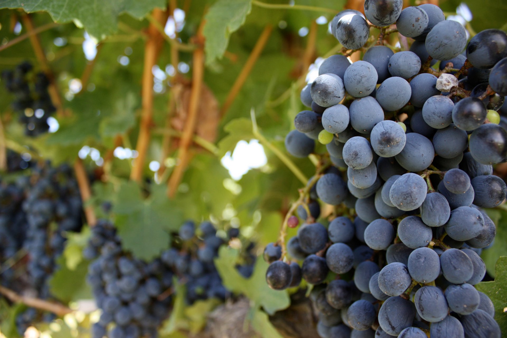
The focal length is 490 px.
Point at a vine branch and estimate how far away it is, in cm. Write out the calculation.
Location: (147, 95)
Edges: (138, 180), (158, 8)
Size in pixels = √((158 − 138)² + (180 − 8)²) = 173 px
True size ≈ 18.1 cm
Depth = focal length × true size ÷ size in pixels = 490 × 18.1 ÷ 173 = 51.3 cm
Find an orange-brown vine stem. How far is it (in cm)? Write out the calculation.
Location: (190, 114)
Edges: (172, 196), (203, 20)
Size in pixels = √((203 − 172)² + (196 − 20)²) = 179 px
True size ≈ 18.5 cm
Depth = focal length × true size ÷ size in pixels = 490 × 18.5 ÷ 179 = 50.6 cm
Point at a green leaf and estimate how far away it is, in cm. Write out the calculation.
Location: (144, 220)
Edges: (129, 182), (158, 254)
Size in pixels = √((158 − 129)² + (254 − 182)²) = 78 px
True size ≈ 7.5 cm
Depth = focal length × true size ÷ size in pixels = 490 × 7.5 ÷ 78 = 47.1 cm
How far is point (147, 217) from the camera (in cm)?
47.4
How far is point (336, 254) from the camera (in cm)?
29.8
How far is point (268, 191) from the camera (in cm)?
48.2
